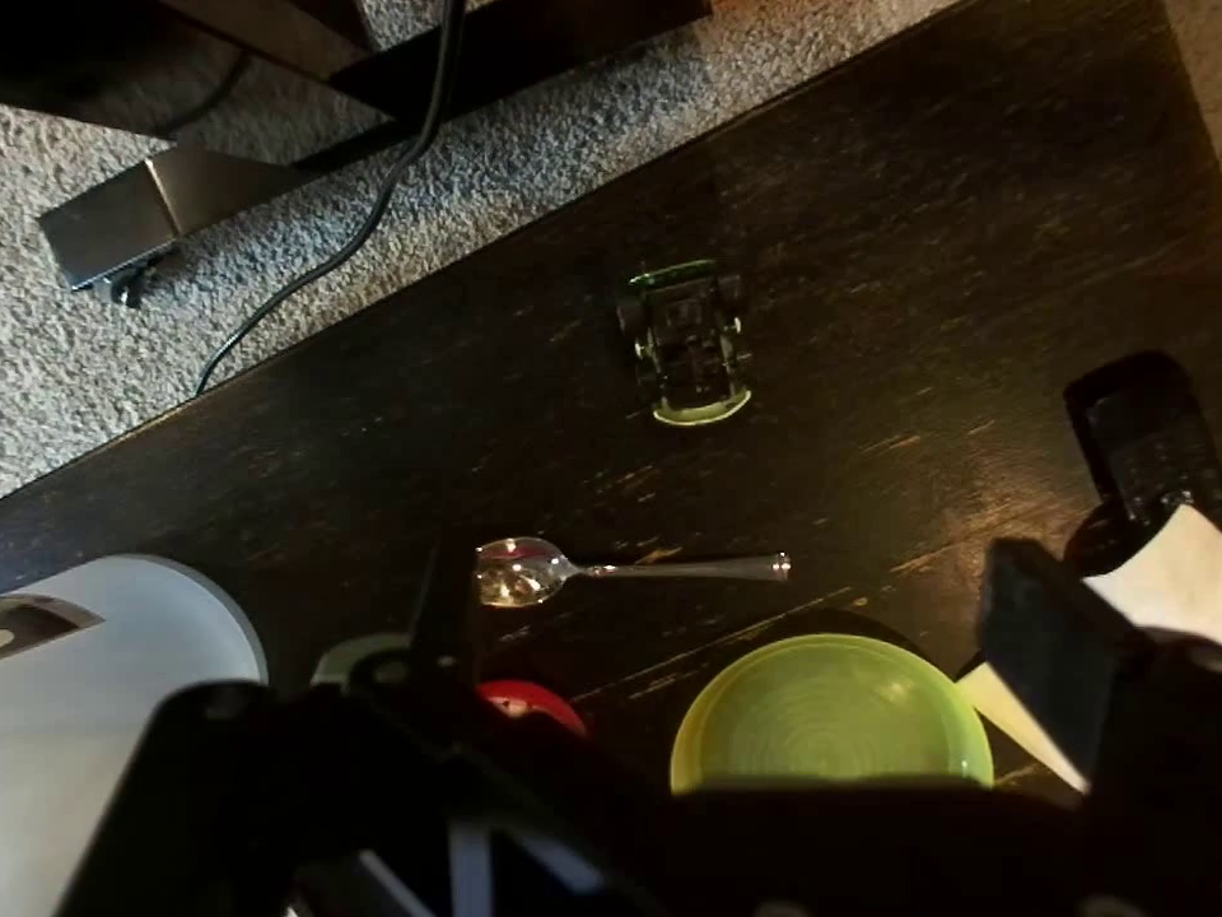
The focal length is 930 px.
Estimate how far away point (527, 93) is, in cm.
89.6
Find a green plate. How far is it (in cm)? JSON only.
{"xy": [834, 708], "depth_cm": 56.9}
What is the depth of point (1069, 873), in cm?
7.4
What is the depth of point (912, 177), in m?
0.490
